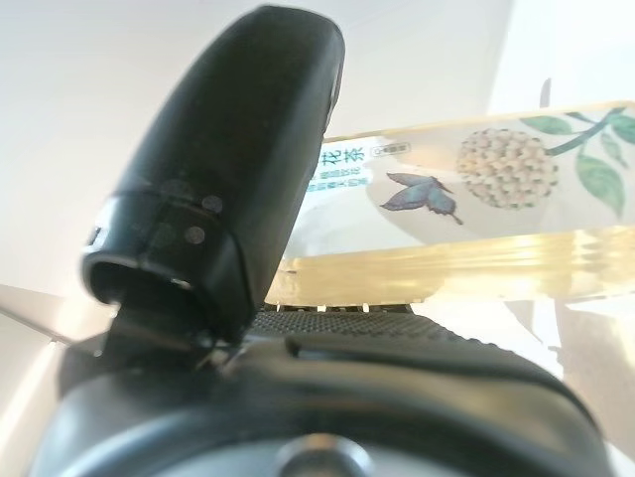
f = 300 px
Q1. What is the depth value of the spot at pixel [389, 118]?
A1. The distance from the camera to the spot at pixel [389, 118] is 8.5 inches.

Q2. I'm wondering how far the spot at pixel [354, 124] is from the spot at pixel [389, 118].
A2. A straight line from the spot at pixel [389, 118] to the spot at pixel [354, 124] would be 1.0 inches long.

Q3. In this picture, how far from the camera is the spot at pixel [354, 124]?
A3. The spot at pixel [354, 124] lies at roughly 8.7 inches from the camera.

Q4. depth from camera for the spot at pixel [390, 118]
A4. The distance between the lens and the spot at pixel [390, 118] is 8.5 inches.

